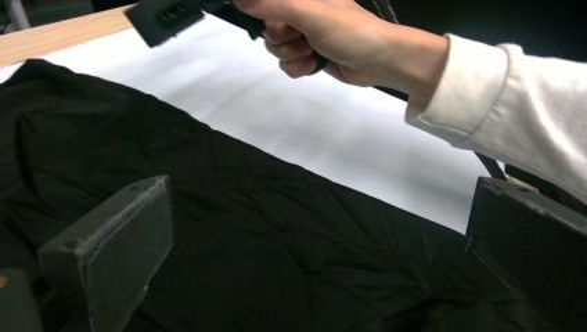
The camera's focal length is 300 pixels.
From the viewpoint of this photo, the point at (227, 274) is 19.6 centimetres away.
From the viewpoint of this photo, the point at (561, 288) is 6.3 centimetres away.
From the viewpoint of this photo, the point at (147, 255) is 7.1 centimetres away.
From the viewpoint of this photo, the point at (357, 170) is 29.7 centimetres away.
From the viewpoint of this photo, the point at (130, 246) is 6.5 centimetres away.
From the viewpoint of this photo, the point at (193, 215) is 22.0 centimetres away.
